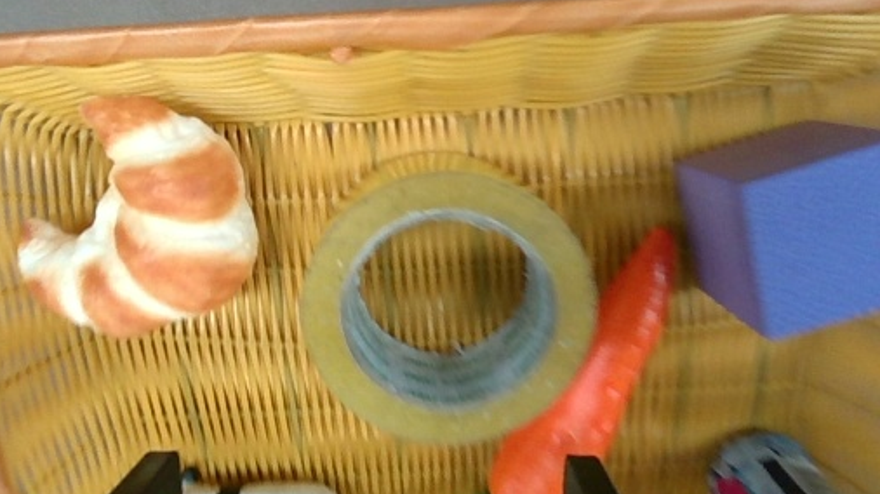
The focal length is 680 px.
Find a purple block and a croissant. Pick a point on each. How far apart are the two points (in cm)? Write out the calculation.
Purple block: at (804, 225), depth ≈ 23.2 cm
Croissant: at (153, 240), depth ≈ 24.8 cm
Offset across the image ≈ 23.1 cm
Depth offset = 24.8 - 23.2 = 1.6 cm
Straight-line distance = √(offset across the image² + depth offset²) = √(23.1² + 1.6²) = 23.2 cm
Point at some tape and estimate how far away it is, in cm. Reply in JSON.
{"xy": [449, 298], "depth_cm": 30.9}
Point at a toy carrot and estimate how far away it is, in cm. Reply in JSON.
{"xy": [595, 385], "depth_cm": 28.4}
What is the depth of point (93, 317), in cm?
26.3
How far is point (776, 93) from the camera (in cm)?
27.9
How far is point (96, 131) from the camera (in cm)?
25.1
